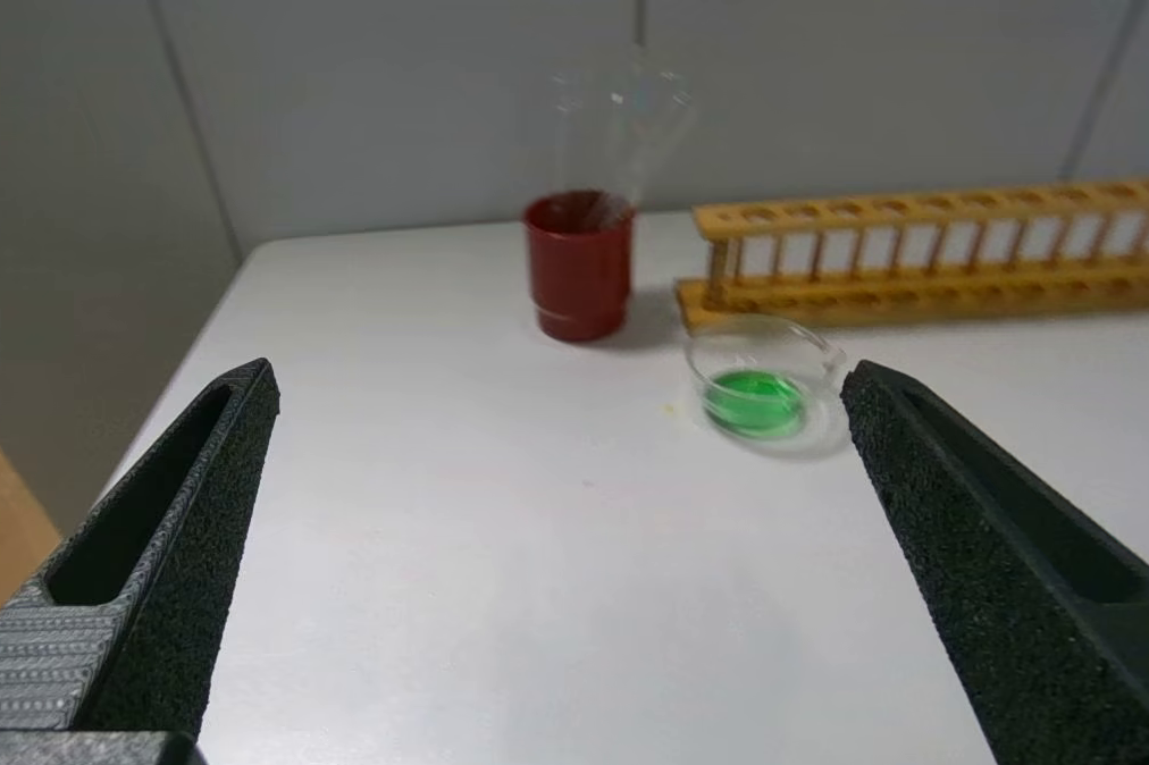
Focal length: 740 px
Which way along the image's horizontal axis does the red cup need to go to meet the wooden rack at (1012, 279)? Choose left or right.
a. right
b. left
a.

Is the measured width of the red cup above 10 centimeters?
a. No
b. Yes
a.

